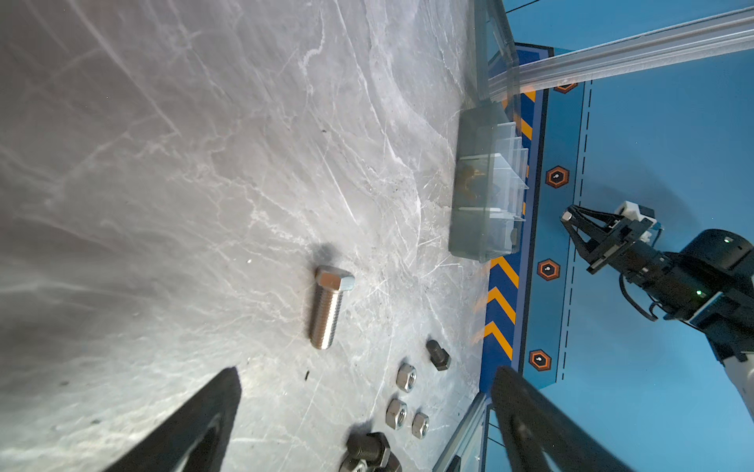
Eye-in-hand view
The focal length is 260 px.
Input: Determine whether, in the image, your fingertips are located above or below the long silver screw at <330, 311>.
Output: below
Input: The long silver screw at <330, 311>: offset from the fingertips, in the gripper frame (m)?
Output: 0.023 metres left; 0.036 metres down; 0.074 metres forward
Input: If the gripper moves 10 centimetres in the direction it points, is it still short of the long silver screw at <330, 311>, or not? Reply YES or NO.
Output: NO
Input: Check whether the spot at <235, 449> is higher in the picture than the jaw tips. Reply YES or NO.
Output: NO
